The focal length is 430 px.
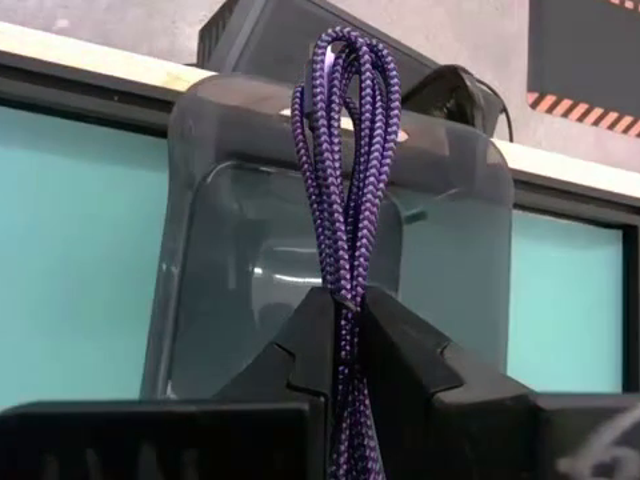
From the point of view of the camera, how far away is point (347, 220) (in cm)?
10.7

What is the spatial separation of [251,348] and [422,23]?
123.1 cm

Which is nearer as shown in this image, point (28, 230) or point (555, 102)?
point (28, 230)

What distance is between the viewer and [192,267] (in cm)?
21.6

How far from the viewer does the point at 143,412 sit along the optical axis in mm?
35

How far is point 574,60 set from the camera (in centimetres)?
133.1

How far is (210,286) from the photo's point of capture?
21.7 cm

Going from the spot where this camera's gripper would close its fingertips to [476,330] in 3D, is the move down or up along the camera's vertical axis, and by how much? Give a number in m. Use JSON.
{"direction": "down", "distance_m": 0.033}

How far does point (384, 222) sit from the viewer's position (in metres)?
0.25

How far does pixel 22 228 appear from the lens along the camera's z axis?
0.650ft

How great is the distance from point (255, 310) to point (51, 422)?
0.617 feet

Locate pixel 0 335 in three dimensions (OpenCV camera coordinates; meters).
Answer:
(-0.143, 0.043, 0.190)

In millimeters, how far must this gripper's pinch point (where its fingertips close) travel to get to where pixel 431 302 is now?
151

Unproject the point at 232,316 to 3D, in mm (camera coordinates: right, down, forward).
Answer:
(-44, 38, 218)

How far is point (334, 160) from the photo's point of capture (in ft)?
0.35

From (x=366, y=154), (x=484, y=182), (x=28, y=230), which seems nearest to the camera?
(x=366, y=154)

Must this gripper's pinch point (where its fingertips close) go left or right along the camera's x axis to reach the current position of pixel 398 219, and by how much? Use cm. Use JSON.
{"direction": "right", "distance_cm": 3.6}

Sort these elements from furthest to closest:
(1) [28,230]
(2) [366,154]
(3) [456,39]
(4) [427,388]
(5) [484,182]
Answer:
(3) [456,39]
(5) [484,182]
(1) [28,230]
(2) [366,154]
(4) [427,388]

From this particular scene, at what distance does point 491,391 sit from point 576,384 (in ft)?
0.84

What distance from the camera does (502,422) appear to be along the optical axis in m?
0.04

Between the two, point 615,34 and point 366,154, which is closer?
point 366,154

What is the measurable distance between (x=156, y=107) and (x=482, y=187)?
17.3cm

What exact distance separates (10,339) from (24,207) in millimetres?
60

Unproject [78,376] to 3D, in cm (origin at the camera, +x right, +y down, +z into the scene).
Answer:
(-11.1, 6.3, 19.6)

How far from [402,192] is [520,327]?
0.361ft

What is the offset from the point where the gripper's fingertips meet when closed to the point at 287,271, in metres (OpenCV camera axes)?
(-0.026, -0.002, 0.116)
